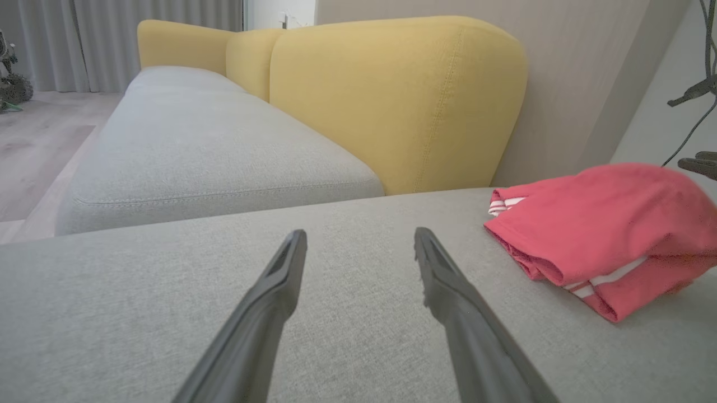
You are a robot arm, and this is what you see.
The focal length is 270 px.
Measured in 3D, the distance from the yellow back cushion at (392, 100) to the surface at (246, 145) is 33.9 centimetres.
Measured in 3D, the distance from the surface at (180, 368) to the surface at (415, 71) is 61.8 centimetres.
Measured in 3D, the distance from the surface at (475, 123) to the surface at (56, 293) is 67.7 centimetres.
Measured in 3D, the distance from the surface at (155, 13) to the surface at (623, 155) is 357.6 centimetres.
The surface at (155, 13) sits 245.0 centimetres from the camera.
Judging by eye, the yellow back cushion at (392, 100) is 63.4 centimetres from the camera.
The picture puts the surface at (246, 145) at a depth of 55.4 centimetres.
